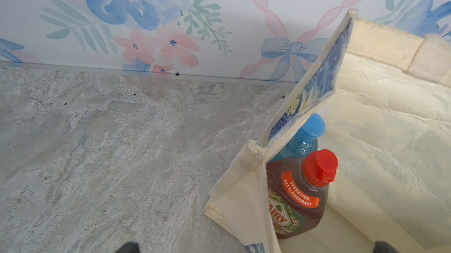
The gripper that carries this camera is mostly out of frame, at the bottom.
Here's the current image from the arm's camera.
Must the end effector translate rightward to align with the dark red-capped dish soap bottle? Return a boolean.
True
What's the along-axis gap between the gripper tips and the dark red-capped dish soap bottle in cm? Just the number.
11.8
